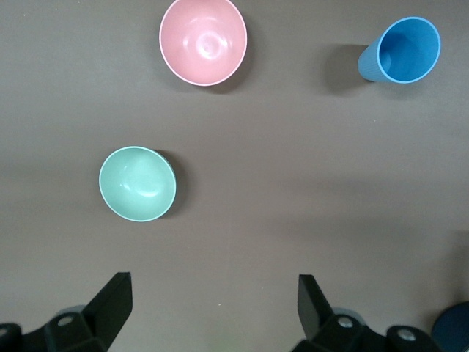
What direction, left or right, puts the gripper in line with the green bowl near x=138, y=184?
left
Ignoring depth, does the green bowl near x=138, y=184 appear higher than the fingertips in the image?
yes
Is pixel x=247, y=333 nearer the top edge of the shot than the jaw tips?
no
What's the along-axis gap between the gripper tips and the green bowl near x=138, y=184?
0.382 m
